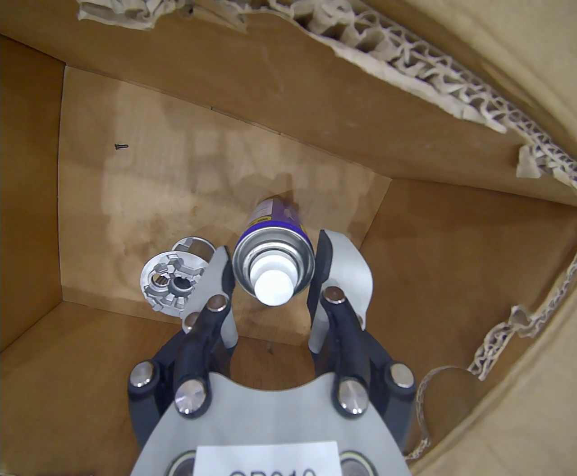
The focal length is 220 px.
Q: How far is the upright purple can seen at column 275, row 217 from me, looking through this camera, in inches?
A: 4.5
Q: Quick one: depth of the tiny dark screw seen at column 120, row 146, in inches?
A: 7.1
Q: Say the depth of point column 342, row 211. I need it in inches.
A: 8.6
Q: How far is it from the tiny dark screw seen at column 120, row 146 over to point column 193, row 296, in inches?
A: 6.4
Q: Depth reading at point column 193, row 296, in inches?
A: 3.8
